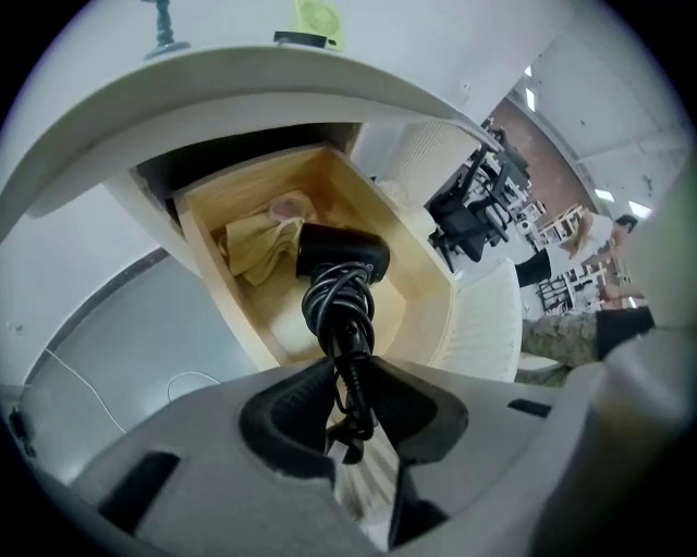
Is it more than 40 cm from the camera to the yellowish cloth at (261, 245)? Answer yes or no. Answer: No.
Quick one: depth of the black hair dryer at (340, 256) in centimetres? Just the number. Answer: 18.2
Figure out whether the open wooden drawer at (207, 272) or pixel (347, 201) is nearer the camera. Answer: open wooden drawer at (207, 272)
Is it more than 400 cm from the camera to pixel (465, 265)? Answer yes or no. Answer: No.
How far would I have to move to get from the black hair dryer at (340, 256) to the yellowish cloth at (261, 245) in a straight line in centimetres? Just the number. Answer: 12.6
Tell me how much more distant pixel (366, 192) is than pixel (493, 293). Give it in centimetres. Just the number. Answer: 7.7
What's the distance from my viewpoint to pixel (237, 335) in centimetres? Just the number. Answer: 11.2
